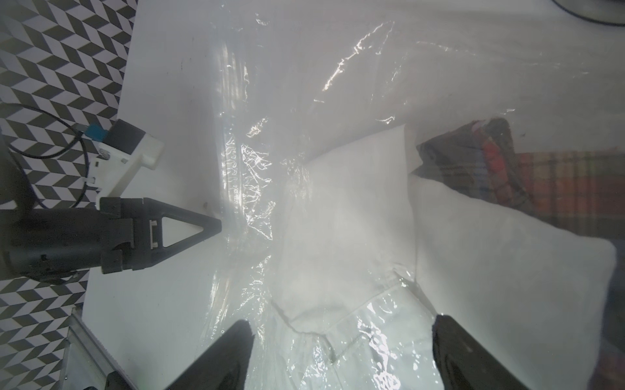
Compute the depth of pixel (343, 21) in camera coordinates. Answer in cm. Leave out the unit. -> 23.4
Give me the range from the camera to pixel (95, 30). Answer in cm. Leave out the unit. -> 44.3
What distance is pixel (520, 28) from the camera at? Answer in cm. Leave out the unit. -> 16.9
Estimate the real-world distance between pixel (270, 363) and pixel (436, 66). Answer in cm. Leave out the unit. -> 31.4
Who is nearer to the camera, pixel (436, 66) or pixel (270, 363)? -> pixel (436, 66)
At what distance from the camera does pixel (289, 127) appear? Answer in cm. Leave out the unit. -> 24.9
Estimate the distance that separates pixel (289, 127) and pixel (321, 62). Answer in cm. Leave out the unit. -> 7.5
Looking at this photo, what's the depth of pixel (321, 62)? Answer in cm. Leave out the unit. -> 24.1
